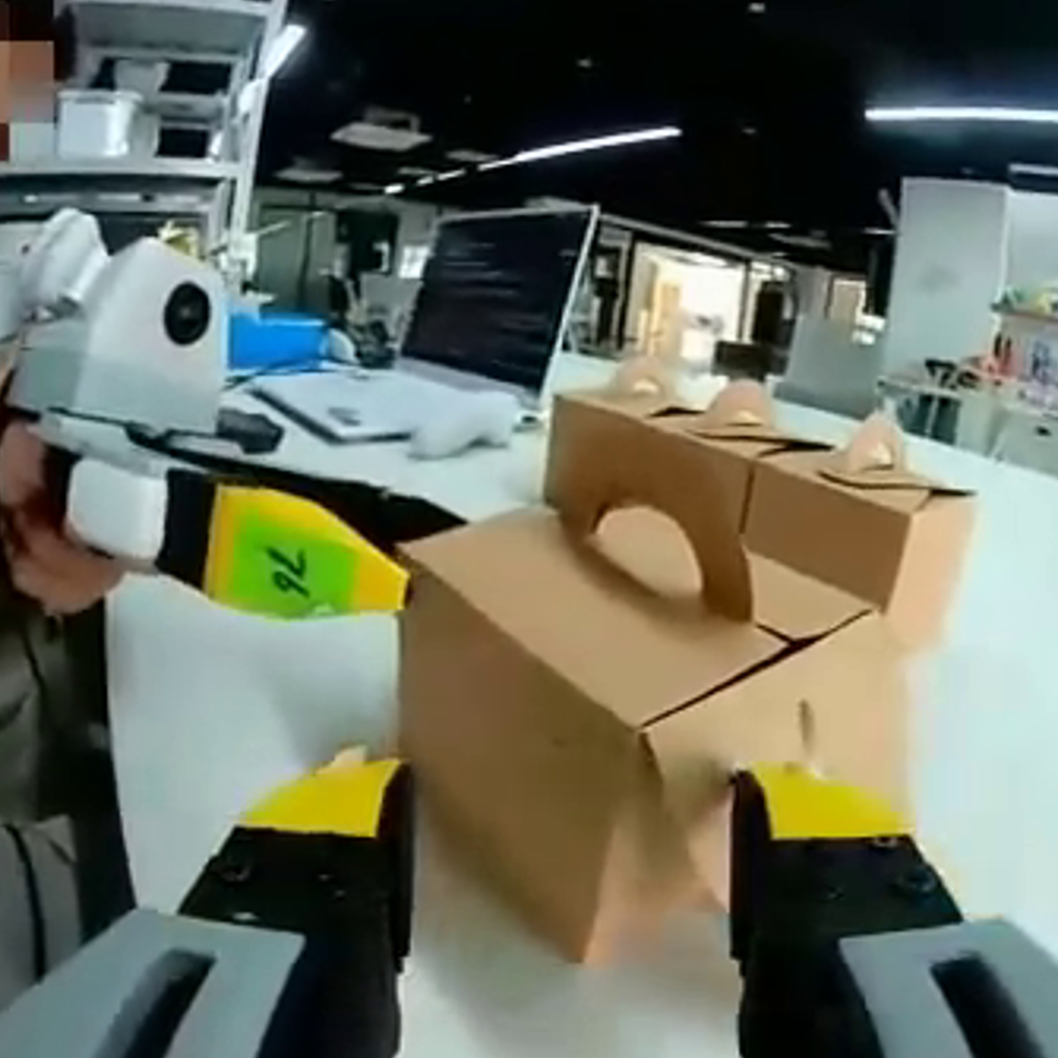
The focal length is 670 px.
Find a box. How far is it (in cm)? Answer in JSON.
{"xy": [601, 649], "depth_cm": 13.2}
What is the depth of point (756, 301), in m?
5.24
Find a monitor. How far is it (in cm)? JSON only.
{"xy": [503, 276], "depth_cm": 82.8}
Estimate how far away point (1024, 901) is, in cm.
14.2
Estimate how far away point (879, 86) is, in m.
3.41
